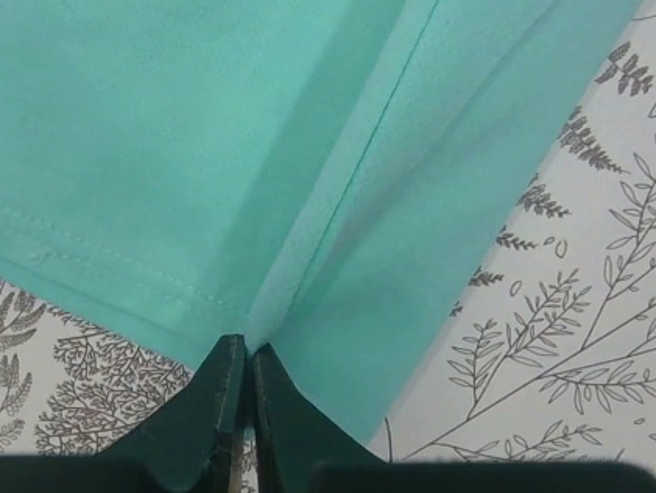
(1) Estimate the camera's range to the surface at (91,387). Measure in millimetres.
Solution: Roughly 192 mm from the viewpoint.
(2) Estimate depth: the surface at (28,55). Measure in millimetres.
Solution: About 168 mm from the camera.
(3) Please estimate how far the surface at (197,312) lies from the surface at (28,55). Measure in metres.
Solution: Just about 0.089 m.
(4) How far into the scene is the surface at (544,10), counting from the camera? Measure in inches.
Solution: 6.5 in or so.
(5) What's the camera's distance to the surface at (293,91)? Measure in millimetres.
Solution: Around 170 mm.
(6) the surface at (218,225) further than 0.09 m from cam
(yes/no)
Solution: yes
